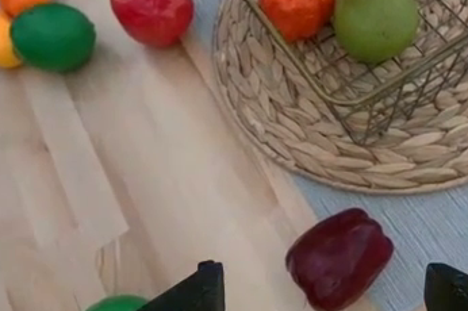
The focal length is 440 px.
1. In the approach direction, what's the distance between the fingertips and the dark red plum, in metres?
0.198m
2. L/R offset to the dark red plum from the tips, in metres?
0.025m right
